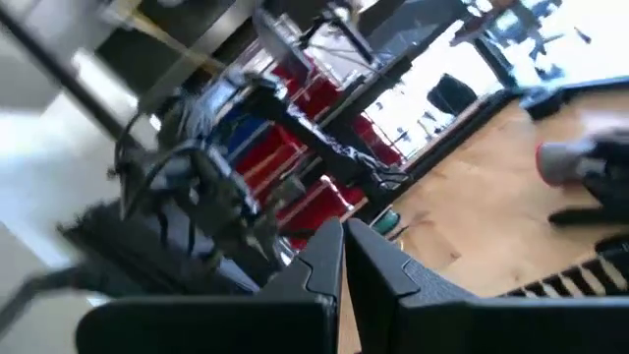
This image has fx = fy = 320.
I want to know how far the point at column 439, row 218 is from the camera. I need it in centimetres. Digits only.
50.8
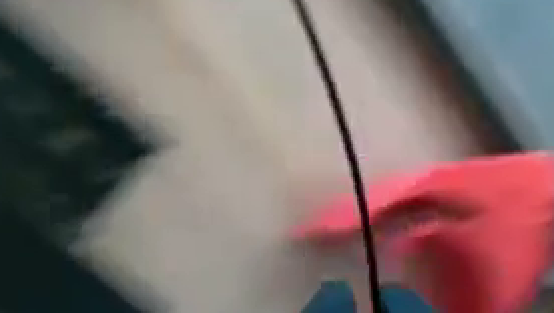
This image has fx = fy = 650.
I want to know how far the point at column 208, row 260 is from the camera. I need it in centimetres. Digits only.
32.6
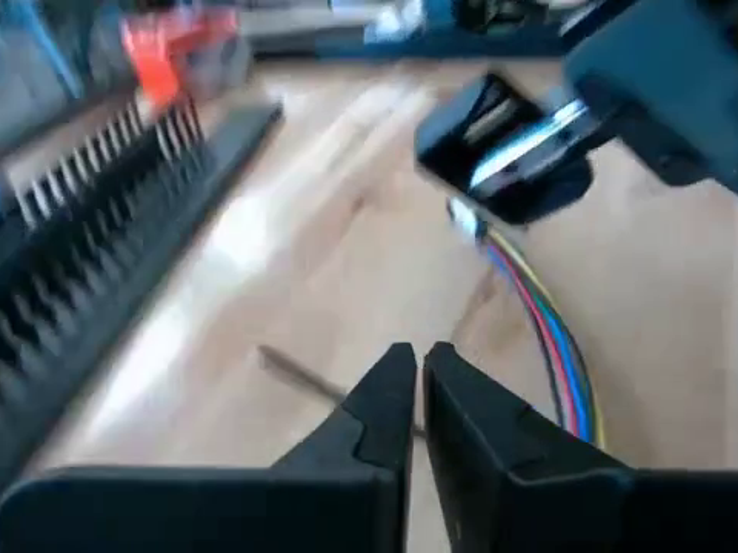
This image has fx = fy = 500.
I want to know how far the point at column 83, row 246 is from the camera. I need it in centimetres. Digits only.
29.0
